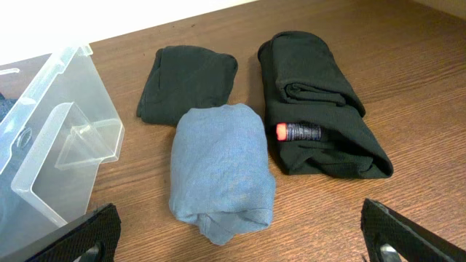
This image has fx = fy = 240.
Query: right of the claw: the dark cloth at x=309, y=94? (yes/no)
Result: Yes
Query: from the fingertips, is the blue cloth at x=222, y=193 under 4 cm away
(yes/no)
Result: No
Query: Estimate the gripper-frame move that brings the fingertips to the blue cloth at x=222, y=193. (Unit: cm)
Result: Left 0.7 cm; down 5.0 cm; forward 7.4 cm
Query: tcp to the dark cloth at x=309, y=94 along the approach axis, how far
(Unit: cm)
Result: 18.1 cm
